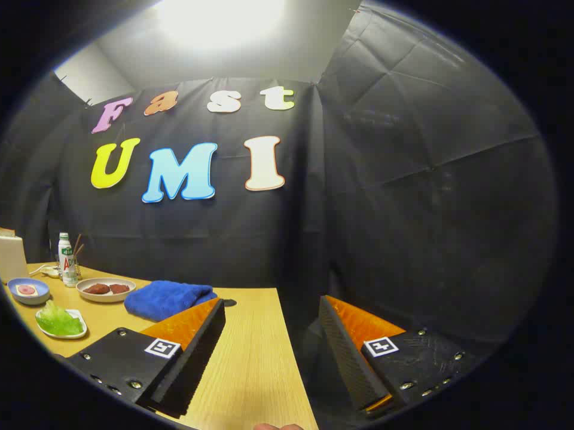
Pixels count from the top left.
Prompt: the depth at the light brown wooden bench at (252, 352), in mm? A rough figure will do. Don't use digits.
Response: two hundred fourteen millimetres

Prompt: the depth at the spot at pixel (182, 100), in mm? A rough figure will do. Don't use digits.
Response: seven hundred seventy-six millimetres

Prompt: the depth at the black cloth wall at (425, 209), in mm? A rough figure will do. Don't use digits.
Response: three hundred ninety millimetres

